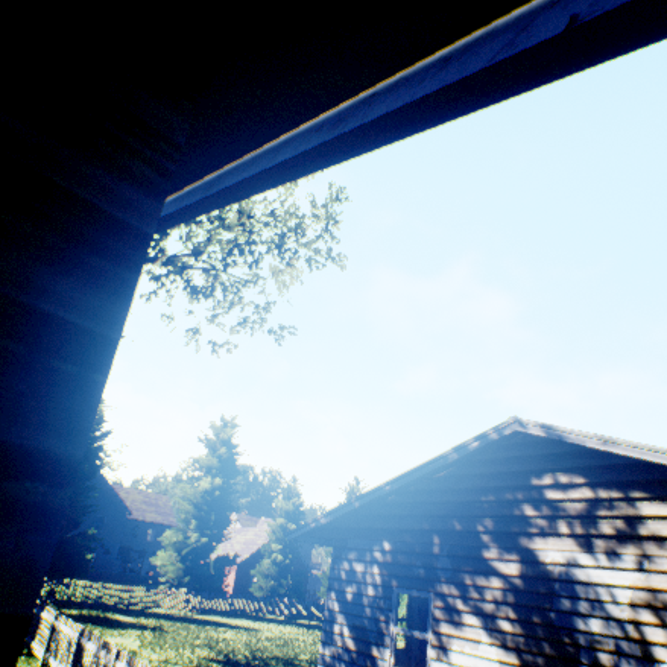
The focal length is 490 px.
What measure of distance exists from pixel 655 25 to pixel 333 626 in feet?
39.2

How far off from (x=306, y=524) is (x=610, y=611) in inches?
271

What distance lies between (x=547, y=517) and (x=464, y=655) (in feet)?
9.56

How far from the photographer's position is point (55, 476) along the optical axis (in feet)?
2.67

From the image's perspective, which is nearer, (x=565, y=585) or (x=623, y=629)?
(x=623, y=629)

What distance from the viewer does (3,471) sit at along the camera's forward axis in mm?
769

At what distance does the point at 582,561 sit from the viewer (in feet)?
24.2

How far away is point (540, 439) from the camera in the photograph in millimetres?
8817

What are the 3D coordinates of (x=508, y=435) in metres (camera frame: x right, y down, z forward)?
(3.25, 1.93, 8.85)

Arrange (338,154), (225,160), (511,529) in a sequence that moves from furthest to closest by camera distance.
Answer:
(511,529) > (225,160) > (338,154)

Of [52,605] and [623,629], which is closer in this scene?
[623,629]

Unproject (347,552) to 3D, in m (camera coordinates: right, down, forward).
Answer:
(0.33, 5.27, 11.06)

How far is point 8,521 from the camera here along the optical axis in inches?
29.5

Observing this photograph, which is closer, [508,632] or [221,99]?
[221,99]

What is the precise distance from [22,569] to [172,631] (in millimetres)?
25469

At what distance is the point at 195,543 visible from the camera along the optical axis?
32.2 metres

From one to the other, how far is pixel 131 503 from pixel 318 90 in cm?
7190

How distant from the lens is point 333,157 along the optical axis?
5.64 ft

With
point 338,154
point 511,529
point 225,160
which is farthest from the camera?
point 511,529

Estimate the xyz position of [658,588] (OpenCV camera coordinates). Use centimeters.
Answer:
(466, 366, 652)

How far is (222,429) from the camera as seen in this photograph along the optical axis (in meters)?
37.1

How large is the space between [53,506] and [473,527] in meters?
9.47

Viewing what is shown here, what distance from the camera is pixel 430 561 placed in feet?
30.6
